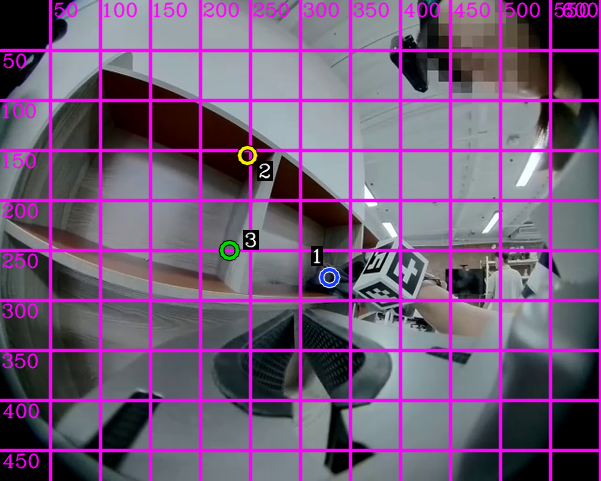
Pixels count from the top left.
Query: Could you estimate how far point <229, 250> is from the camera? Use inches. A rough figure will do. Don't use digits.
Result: nine inches
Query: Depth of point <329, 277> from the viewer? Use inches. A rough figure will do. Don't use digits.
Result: twelve inches
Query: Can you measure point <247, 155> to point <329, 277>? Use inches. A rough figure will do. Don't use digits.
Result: eleven inches
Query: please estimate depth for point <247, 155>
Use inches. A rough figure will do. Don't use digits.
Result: eight inches
